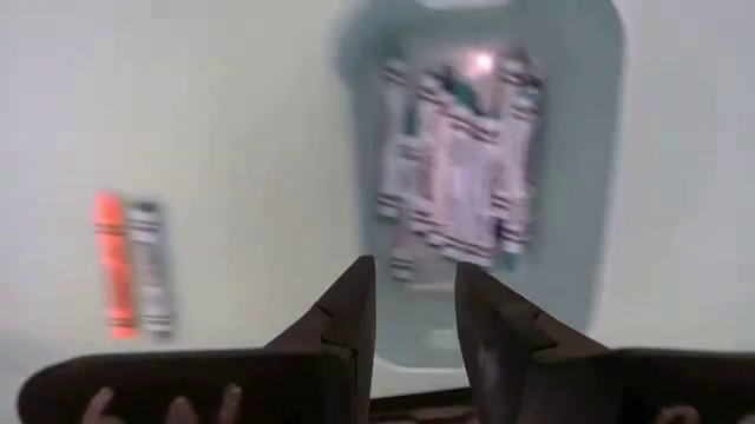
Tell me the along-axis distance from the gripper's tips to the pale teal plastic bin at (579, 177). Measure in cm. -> 10.0 cm
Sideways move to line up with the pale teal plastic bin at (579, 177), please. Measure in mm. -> 92 mm right
